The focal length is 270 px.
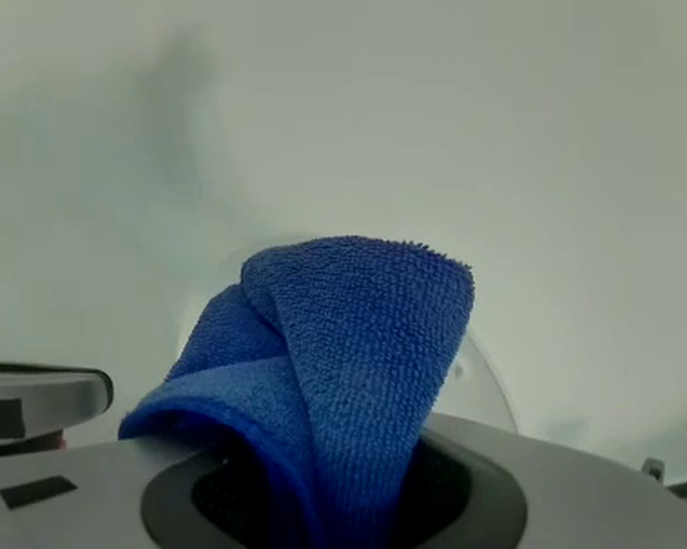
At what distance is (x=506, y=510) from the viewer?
0.134 ft

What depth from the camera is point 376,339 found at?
7.2 centimetres

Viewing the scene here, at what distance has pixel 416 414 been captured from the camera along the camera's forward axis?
66 millimetres

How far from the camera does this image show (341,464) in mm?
62

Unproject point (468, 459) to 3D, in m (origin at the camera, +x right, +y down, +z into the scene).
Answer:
(0.032, 0.047, 0.059)

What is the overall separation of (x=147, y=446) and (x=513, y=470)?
0.310ft

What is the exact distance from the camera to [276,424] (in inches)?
2.52

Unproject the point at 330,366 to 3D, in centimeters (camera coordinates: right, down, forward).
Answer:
(-0.3, 2.5, 7.2)

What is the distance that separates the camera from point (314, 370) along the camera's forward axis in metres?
0.073

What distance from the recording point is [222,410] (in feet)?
0.201

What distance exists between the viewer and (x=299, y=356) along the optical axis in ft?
0.255

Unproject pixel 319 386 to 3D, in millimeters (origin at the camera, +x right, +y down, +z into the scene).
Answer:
(-6, 30, 70)

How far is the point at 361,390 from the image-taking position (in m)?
0.066
